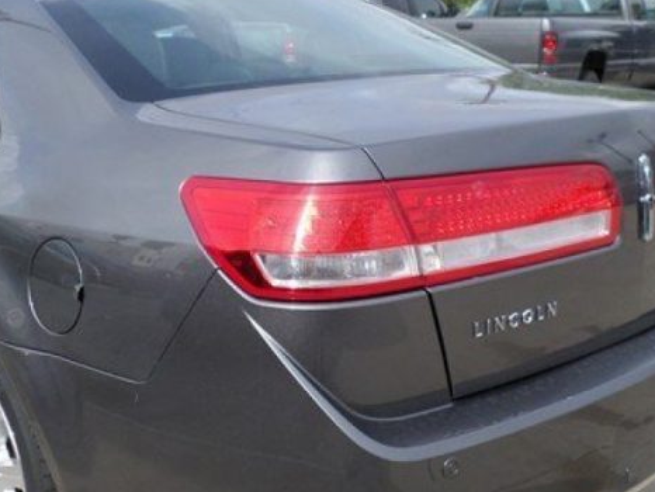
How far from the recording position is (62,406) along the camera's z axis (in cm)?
197

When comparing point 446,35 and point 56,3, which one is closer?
point 56,3

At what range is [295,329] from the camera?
1661 millimetres

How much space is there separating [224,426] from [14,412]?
27.1 inches

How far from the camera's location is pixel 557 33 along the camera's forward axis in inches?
370

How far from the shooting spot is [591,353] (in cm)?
208

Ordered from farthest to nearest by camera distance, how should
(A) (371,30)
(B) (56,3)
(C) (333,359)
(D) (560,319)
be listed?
1. (A) (371,30)
2. (B) (56,3)
3. (D) (560,319)
4. (C) (333,359)

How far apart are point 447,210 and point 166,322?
0.58m

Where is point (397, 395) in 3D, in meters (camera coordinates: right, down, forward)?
(0.13, 0.28, 1.73)

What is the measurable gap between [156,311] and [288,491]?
0.43 meters

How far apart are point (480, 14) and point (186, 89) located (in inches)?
487

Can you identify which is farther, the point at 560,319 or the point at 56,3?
the point at 56,3

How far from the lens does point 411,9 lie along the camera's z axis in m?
13.9

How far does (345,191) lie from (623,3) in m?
11.1

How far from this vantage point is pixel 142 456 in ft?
6.04

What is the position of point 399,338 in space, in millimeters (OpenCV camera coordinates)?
(131, 169, 1716)

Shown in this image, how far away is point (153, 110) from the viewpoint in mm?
2046

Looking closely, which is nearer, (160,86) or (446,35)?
(160,86)

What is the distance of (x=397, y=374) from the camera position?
5.66 ft

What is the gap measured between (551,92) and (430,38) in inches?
34.8

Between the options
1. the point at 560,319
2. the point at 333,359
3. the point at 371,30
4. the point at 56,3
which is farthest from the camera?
the point at 371,30

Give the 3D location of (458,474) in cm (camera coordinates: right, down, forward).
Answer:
(24, 42, 173)

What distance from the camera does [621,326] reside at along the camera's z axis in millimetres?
2152
